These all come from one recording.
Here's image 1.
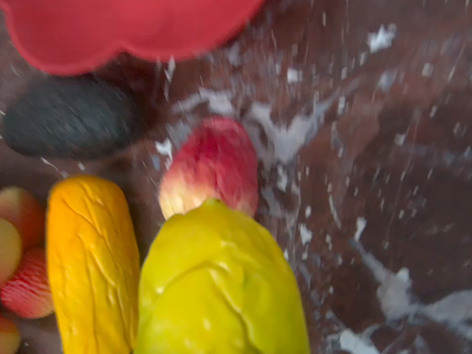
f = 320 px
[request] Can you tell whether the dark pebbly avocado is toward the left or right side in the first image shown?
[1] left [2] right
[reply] [1] left
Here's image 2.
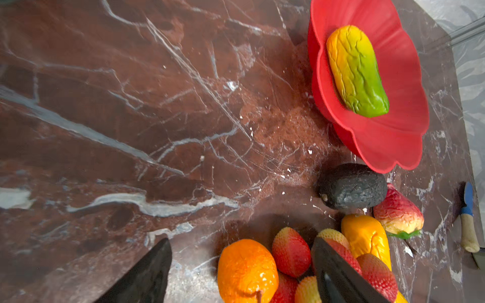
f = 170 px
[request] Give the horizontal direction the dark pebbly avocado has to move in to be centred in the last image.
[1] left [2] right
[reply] [1] left
